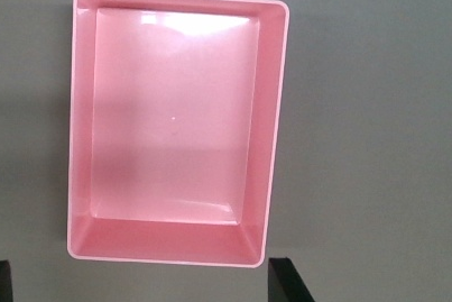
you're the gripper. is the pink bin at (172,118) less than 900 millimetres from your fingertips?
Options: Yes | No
Yes
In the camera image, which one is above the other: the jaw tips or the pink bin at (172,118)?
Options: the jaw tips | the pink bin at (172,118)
the pink bin at (172,118)
